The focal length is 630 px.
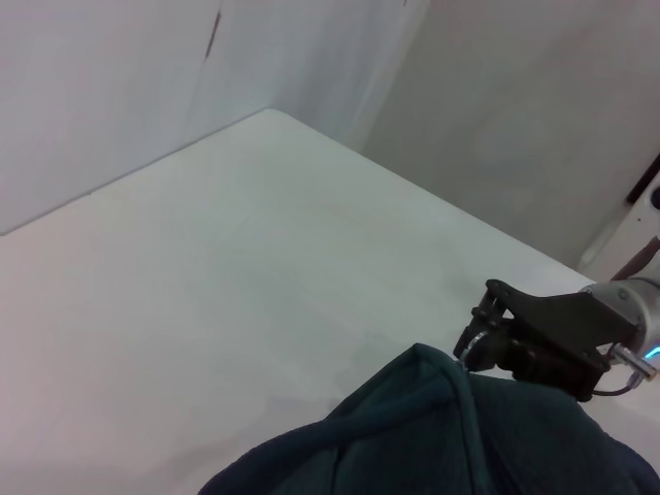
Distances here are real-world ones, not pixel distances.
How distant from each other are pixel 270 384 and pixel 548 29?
137.1 centimetres

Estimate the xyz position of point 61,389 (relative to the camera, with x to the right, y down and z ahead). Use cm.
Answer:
(-15.8, 8.4, 38.2)

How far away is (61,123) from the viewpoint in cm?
44.8

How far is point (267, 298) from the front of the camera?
1.741ft

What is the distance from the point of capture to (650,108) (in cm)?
155.5

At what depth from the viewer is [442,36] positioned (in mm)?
1595

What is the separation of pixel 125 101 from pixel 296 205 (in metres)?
0.220

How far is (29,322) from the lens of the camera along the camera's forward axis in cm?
41.1

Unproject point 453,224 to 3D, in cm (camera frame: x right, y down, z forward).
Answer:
(16.2, -3.3, 78.4)

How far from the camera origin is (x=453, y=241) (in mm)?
750

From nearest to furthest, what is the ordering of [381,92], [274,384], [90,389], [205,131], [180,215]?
[90,389] → [274,384] → [180,215] → [205,131] → [381,92]

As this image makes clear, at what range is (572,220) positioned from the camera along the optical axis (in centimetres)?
172.9

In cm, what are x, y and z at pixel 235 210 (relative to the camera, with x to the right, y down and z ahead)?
(-8.6, -3.9, 61.4)

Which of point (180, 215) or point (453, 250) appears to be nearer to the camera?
point (180, 215)

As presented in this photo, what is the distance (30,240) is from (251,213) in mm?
213

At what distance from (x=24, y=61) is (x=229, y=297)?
22.6cm

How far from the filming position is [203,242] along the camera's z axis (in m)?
0.554

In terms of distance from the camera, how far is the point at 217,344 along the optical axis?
0.465 metres

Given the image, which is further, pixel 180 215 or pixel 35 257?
pixel 180 215

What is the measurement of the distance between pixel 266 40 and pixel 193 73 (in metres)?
0.151

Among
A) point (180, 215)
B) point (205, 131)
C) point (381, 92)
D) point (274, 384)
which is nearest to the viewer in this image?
point (274, 384)

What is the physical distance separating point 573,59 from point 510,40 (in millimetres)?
157

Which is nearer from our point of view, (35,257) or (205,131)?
(35,257)
